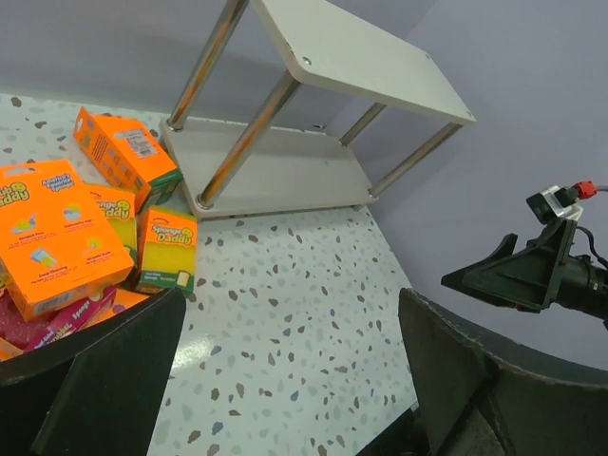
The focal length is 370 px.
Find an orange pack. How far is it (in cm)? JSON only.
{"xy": [62, 252], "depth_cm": 36.3}
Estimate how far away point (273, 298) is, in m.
0.65
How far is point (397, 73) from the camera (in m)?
0.59
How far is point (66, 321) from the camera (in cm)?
37.5
